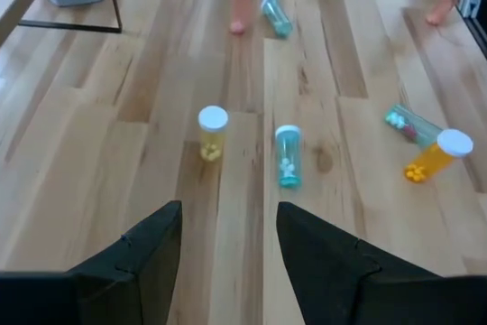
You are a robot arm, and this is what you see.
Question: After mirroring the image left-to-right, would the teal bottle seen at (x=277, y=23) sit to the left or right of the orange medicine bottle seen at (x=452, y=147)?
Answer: right

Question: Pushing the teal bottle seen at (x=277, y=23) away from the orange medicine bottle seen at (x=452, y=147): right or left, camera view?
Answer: left

